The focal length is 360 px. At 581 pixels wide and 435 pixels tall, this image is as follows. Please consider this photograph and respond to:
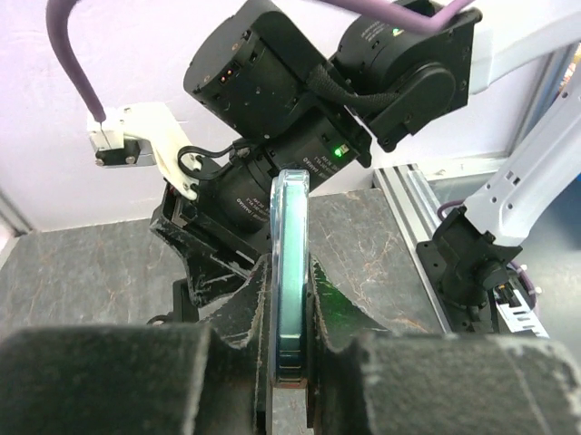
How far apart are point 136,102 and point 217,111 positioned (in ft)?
1.491

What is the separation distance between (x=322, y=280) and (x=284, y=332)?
0.070 ft

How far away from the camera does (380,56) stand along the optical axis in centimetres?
20.8

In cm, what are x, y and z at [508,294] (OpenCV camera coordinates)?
(30.8, 10.9, 51.0)

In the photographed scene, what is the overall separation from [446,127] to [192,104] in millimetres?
475

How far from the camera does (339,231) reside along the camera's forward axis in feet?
2.042

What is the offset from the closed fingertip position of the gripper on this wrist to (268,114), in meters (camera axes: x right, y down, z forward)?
(-0.014, -0.078, 0.055)

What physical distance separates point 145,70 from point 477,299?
0.586 meters

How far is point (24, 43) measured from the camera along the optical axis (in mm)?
500

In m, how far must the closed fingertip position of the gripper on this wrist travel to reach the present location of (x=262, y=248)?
0.129

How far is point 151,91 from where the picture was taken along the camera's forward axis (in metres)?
0.569

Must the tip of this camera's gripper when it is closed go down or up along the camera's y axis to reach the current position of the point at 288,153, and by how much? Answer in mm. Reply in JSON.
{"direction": "up", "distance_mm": 61}

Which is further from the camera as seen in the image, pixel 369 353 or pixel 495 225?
pixel 495 225

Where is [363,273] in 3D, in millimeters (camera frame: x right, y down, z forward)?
(106, 86, 557)

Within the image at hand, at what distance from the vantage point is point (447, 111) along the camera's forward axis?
229 mm

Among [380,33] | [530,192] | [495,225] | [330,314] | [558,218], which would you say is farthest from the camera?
[558,218]

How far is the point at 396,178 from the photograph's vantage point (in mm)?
710

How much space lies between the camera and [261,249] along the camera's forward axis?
0.275 meters

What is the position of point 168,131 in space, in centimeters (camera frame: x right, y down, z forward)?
(-8.7, -6.0, 24.3)

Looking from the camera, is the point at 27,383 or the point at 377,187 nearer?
the point at 27,383

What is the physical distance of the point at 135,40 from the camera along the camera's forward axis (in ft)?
1.682

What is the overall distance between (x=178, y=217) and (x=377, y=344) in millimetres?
223

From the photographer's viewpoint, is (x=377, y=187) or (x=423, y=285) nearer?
(x=423, y=285)

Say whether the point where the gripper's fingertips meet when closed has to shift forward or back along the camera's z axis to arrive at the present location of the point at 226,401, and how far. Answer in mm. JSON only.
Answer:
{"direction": "back", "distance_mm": 95}

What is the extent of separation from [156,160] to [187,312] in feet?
0.499

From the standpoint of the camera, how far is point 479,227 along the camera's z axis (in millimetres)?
399

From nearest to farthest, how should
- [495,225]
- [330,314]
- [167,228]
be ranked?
[330,314]
[167,228]
[495,225]
